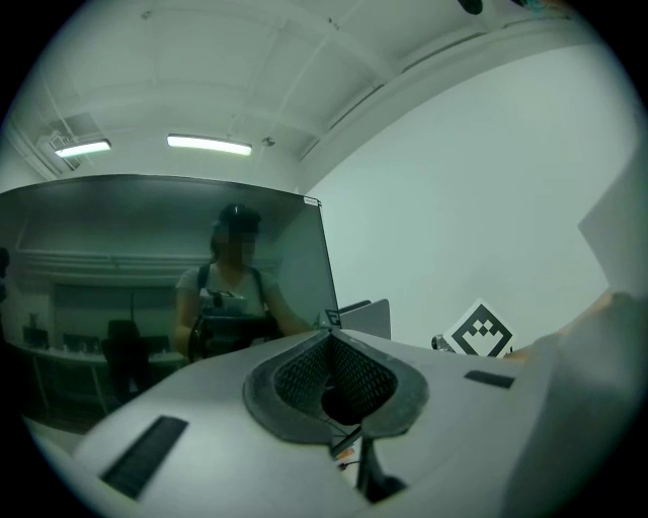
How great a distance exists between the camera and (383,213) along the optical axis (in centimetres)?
141.5

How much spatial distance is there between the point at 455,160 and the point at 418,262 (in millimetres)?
867

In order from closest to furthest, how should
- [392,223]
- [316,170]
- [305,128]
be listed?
[392,223] < [305,128] < [316,170]

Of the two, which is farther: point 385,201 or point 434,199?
point 385,201

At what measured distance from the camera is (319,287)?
17.7 centimetres

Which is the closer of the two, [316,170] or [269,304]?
[269,304]

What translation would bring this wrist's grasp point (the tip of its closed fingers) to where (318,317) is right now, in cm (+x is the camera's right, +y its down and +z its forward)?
(-1.7, 1.7, 5.6)

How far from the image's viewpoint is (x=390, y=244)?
1359 millimetres

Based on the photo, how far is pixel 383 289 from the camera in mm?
1412

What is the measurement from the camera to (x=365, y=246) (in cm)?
160.1

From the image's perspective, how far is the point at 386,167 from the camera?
135.1cm

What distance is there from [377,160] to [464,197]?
3.130 feet

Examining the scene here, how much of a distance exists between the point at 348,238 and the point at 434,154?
121.8 centimetres

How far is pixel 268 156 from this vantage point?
8.908ft

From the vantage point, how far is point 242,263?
0.432 ft

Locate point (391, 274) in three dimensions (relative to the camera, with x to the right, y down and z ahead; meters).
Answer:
(0.601, 0.182, 1.348)

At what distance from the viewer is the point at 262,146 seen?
185.7cm

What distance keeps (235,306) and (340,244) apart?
5.990 feet

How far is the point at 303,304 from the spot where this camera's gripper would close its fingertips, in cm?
5.9

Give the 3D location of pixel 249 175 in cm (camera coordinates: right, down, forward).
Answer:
(-143.5, -148.8, 248.4)

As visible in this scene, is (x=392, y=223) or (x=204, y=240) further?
(x=392, y=223)

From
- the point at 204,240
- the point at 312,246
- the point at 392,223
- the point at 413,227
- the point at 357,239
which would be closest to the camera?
the point at 204,240

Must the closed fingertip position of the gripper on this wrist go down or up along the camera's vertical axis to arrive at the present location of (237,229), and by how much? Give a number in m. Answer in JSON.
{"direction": "up", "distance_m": 0.079}

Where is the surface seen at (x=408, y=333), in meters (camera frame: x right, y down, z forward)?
(0.728, 0.698, 1.175)

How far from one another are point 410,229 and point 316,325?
1.30m

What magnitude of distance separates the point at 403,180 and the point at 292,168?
2.62 metres

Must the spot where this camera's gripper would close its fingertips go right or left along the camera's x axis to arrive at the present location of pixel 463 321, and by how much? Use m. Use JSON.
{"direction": "right", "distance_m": 0.150}
